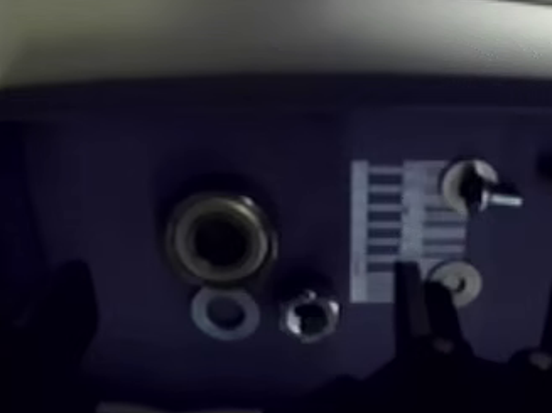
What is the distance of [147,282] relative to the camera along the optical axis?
0.215 metres

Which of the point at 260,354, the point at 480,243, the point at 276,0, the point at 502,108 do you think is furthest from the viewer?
the point at 260,354

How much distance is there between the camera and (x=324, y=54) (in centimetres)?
18.1

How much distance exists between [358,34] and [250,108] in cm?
4.2

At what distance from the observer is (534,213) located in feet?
0.621

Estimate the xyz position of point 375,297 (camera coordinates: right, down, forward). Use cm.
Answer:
(3.2, 3.0, 20.8)

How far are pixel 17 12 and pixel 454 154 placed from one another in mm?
140

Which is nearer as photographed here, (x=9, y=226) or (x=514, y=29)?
(x=514, y=29)

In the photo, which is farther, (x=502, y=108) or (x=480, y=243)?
(x=480, y=243)

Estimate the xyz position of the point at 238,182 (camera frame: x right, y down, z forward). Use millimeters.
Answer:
(-11, -7, 196)

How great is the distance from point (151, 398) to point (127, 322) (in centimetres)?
3.7

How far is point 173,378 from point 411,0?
0.513 feet

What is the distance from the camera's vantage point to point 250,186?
0.196 meters

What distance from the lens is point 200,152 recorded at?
19.3cm

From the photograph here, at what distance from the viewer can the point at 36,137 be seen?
0.642ft

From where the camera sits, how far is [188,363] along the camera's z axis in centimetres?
23.0

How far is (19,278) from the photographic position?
8.05 inches

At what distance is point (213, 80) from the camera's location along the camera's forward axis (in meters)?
0.183

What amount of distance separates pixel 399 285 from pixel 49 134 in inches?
4.61

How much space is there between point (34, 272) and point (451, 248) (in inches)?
5.47

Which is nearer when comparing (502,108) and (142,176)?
(502,108)

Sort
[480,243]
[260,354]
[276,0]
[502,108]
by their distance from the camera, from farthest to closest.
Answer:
[260,354] → [480,243] → [276,0] → [502,108]

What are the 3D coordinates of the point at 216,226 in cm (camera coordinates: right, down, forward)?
(-1.8, 0.6, 19.5)
